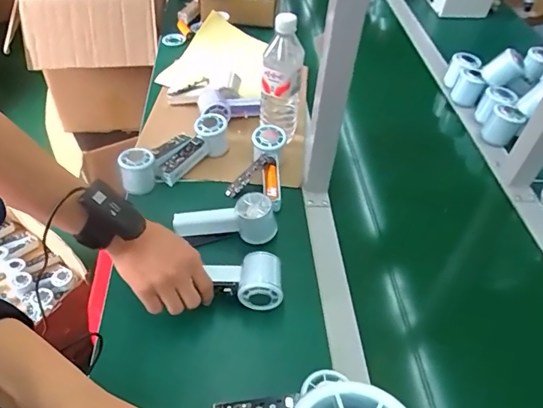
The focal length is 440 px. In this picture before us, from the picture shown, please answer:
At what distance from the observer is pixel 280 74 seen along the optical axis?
2.324 feet

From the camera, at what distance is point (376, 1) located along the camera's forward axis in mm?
1292

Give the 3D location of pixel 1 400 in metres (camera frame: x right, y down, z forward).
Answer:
(-0.160, 0.116, 0.243)

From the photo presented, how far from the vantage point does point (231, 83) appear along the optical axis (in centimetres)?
88.3

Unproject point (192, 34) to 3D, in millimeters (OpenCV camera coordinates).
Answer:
(-195, -412, 1073)

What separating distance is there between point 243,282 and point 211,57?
71.9cm

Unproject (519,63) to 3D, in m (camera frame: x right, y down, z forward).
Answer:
(0.470, -0.268, 0.902)

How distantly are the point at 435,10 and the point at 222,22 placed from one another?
652 millimetres

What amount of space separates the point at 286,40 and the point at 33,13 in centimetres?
72.8

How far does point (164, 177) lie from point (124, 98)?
0.694 metres

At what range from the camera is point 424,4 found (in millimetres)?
1310

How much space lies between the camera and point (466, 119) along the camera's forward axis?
932 mm

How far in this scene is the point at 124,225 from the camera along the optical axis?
45.5cm

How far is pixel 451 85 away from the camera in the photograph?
0.989 m

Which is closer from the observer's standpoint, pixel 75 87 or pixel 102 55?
pixel 102 55

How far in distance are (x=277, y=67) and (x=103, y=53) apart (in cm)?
58.0

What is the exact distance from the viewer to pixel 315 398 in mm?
188

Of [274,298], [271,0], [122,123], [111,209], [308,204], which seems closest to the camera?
[111,209]

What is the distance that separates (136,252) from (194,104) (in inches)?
17.76

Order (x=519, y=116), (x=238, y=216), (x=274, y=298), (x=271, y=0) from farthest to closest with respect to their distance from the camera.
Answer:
(x=271, y=0)
(x=519, y=116)
(x=238, y=216)
(x=274, y=298)

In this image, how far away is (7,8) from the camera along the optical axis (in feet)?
7.626

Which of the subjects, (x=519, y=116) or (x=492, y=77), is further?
(x=492, y=77)

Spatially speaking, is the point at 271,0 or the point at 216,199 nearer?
the point at 216,199
